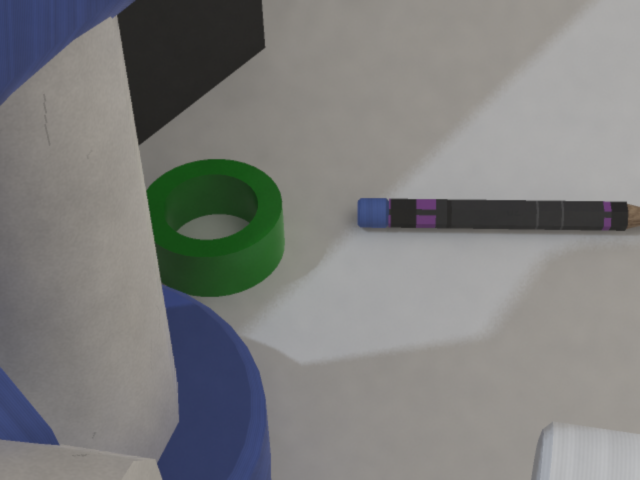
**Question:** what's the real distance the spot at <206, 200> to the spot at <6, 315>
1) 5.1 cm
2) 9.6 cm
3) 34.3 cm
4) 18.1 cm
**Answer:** 4

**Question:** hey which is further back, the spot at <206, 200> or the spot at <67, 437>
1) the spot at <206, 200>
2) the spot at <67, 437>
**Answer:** 1

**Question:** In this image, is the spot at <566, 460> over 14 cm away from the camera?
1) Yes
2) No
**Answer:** 1

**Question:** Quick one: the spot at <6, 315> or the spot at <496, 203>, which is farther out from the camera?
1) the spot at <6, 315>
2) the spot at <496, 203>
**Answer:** 2

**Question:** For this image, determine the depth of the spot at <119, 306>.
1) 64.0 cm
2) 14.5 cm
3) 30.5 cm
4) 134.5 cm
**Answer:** 3

